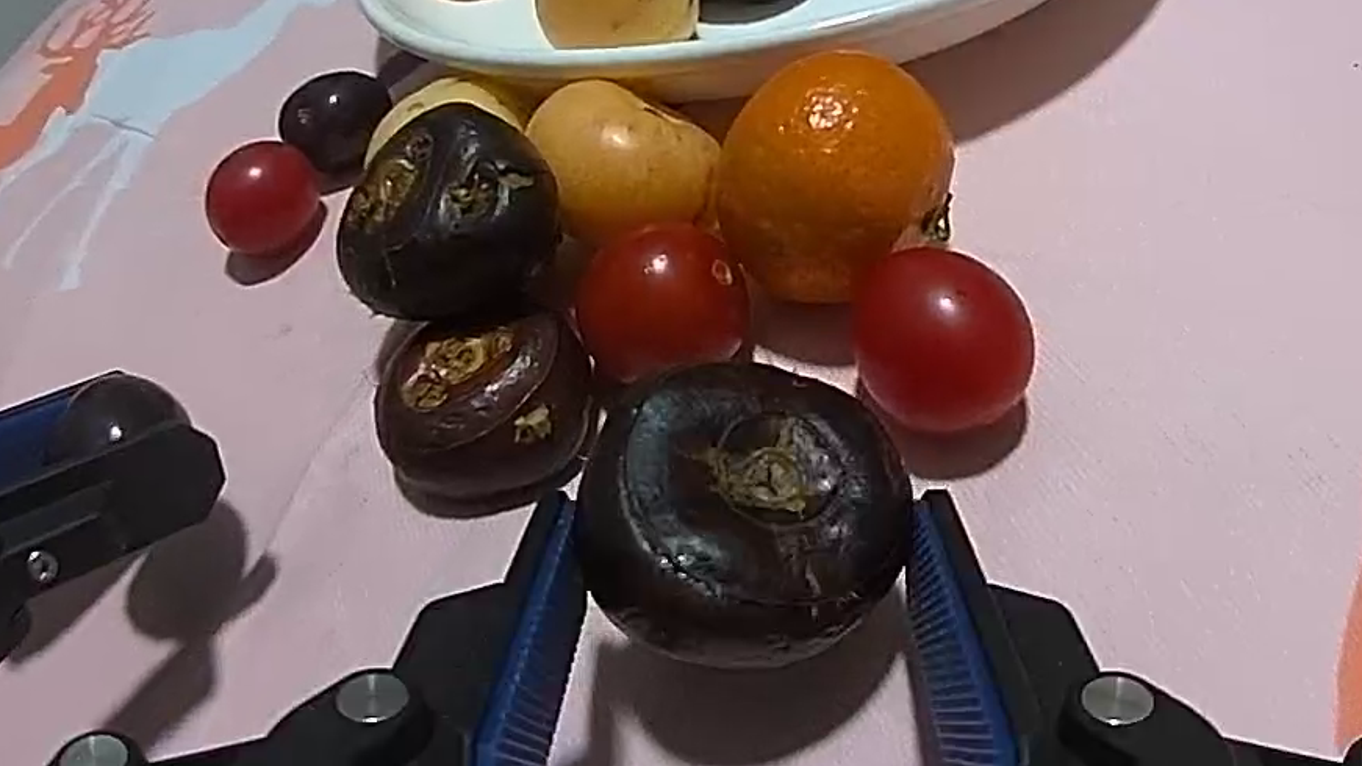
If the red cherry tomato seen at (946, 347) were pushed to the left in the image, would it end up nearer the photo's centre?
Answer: yes
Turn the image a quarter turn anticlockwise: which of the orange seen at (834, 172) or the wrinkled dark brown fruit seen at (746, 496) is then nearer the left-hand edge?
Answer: the orange
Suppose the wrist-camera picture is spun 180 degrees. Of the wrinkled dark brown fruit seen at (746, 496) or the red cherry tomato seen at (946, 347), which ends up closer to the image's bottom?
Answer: the red cherry tomato
